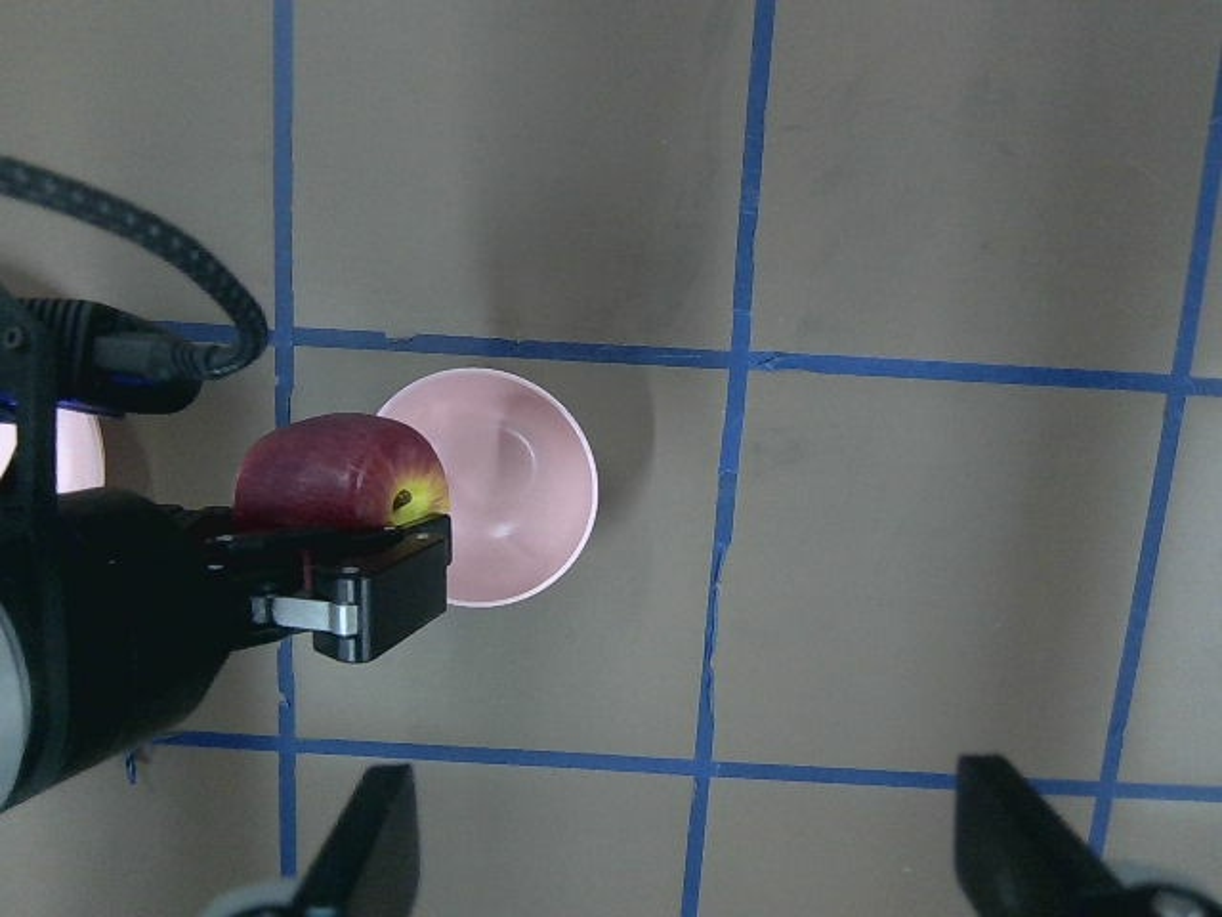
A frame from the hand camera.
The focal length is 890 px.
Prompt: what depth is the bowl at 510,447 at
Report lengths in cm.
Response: about 48.6 centimeters

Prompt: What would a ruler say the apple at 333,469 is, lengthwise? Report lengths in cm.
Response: about 6.8 centimeters

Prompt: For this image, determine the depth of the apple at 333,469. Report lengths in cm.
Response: about 28.9 centimeters

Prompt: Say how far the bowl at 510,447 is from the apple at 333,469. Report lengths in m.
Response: about 0.201 meters

